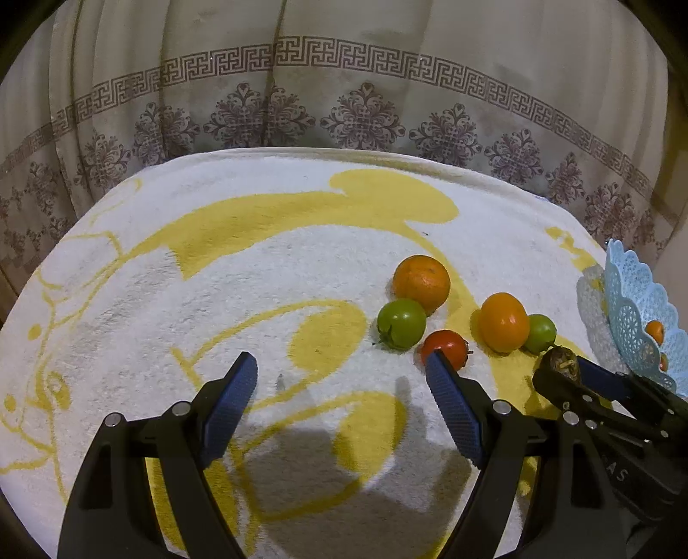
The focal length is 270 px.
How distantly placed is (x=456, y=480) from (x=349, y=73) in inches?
18.61

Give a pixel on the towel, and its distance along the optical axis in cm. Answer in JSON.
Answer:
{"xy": [258, 279], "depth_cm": 17.9}

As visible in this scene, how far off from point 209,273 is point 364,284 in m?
0.11

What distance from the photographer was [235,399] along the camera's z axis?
0.09 m

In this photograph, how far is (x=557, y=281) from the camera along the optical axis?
20.8cm

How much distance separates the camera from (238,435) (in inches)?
4.29

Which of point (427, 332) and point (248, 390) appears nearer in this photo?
point (248, 390)

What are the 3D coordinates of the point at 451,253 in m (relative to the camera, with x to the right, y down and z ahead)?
(0.099, -0.027, 0.221)

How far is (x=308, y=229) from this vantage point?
22.0 cm

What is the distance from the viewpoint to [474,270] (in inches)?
8.25

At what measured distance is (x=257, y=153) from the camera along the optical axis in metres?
0.33

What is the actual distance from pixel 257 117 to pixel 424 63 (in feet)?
0.93

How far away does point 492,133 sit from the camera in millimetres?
368

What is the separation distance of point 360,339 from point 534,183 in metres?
0.53

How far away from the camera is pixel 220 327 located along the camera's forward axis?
14.9 centimetres

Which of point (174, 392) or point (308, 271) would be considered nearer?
point (174, 392)

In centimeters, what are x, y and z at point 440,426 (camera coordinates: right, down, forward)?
(5.4, 7.8, 12.2)

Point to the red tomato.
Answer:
(446, 345)

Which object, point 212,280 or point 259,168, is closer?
point 212,280
